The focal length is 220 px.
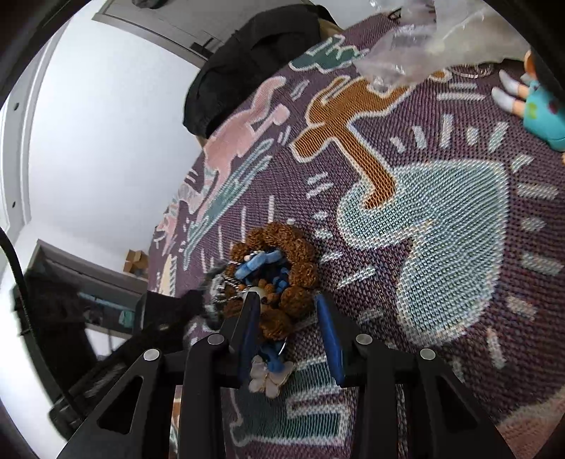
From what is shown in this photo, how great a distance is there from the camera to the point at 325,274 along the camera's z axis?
13.8 cm

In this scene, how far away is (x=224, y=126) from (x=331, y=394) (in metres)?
0.403

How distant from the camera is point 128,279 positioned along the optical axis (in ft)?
7.311

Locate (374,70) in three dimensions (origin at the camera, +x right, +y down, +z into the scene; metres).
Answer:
(0.074, -0.143, 0.127)

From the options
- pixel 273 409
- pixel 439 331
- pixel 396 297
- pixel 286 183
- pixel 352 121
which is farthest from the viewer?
pixel 286 183

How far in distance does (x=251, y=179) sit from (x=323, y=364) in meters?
0.216

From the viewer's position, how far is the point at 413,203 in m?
0.109

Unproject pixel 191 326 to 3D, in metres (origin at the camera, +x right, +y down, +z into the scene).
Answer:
(-0.122, 0.108, 0.248)

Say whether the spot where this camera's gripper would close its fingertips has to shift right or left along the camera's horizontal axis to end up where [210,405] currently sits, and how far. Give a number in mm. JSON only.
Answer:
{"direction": "left", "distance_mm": 23}

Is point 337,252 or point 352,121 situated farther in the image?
point 352,121

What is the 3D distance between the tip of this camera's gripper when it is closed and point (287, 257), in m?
0.032

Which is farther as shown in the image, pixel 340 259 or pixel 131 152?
pixel 131 152

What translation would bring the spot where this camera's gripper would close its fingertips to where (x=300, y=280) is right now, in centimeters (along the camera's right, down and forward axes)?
(0.8, -1.4, 0.1)

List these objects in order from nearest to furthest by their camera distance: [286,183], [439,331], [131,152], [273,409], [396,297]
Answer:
[439,331] < [396,297] < [273,409] < [286,183] < [131,152]

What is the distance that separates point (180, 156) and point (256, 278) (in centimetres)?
177.5

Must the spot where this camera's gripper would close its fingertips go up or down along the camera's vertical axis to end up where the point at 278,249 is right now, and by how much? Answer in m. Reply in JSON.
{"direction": "up", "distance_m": 0.032}

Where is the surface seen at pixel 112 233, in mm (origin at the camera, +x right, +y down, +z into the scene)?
(-1964, -108, 1882)

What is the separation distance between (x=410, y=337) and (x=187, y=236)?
14.80 inches

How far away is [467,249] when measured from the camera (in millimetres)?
79

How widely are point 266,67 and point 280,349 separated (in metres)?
0.549

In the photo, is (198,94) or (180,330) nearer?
(180,330)

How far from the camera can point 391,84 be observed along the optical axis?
0.140m

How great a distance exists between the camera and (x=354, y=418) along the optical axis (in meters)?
0.084

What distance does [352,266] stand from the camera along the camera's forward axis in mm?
126

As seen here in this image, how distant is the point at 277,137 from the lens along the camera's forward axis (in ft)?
0.834

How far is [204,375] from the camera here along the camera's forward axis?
0.059 m

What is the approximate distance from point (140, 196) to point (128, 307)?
6.463 feet
